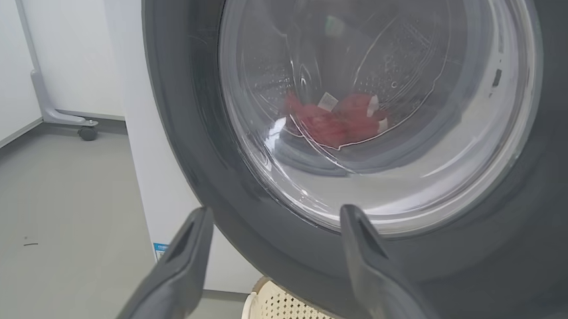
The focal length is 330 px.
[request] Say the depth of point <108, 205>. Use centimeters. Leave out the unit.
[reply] 81.4
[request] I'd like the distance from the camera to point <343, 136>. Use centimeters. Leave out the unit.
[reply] 49.4
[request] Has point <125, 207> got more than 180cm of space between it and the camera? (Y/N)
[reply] N
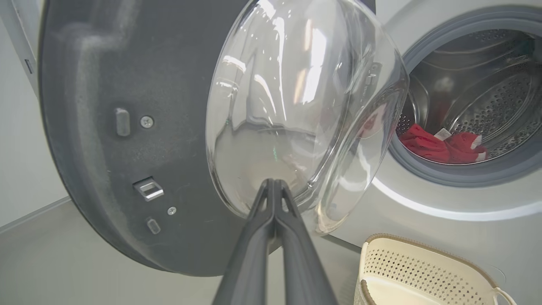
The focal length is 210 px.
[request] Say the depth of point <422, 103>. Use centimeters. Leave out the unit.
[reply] 66.9
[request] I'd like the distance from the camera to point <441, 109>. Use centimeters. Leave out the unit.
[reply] 64.7
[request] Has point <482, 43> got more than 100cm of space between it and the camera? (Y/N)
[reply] N
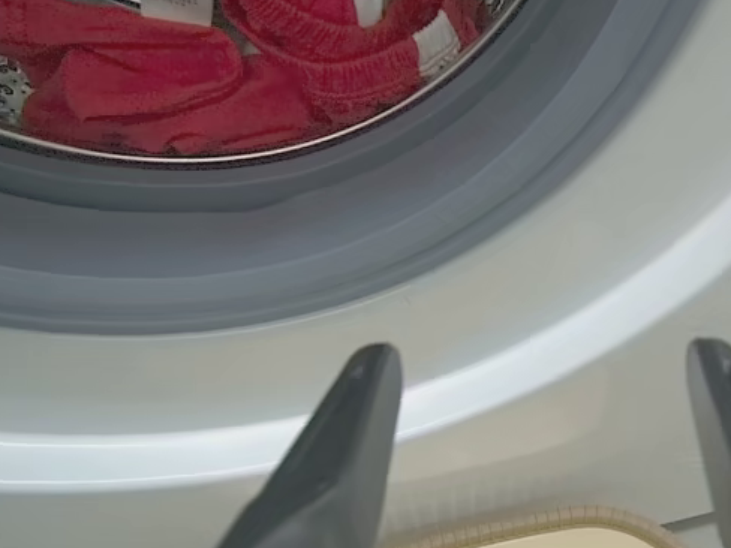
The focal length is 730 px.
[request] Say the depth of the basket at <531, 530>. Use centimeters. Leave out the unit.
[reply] 36.8
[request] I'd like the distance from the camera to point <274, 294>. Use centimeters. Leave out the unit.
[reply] 27.1
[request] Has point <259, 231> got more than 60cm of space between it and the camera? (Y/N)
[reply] N
